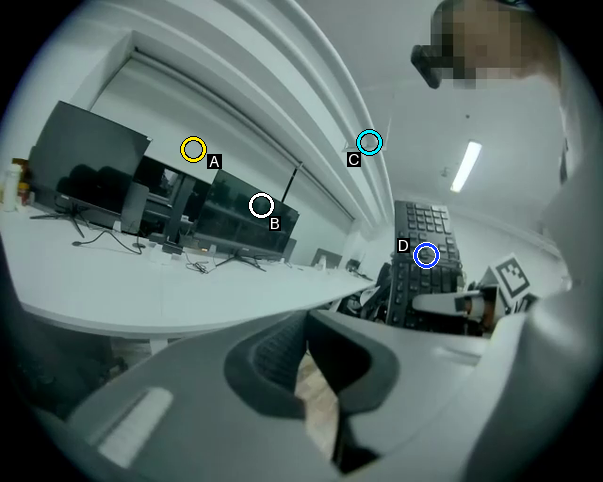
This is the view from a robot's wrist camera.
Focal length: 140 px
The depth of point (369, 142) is 1034 mm.
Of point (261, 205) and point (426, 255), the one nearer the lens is point (426, 255).
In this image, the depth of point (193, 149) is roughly 751 mm.
